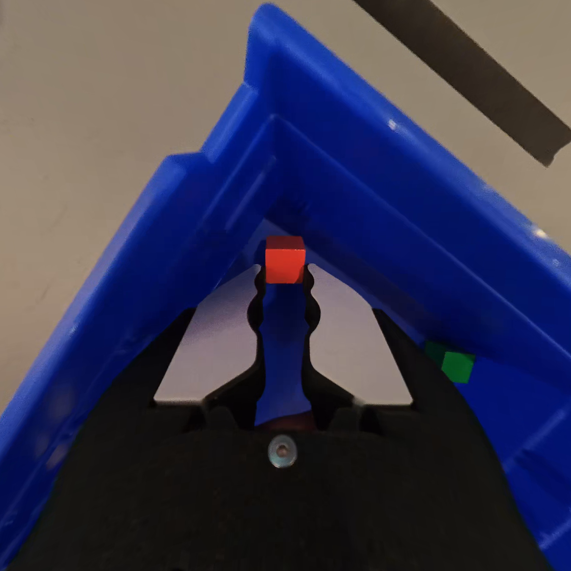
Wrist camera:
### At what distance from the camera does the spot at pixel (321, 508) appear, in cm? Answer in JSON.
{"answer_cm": 4.2}

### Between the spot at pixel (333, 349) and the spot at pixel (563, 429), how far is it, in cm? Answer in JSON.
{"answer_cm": 14.4}

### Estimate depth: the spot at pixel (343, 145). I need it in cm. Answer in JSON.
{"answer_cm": 6.5}

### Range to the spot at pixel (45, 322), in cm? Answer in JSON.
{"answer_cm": 16.1}

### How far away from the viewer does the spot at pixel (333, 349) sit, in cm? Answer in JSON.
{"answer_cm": 7.7}

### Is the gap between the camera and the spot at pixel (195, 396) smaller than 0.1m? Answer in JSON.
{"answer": true}

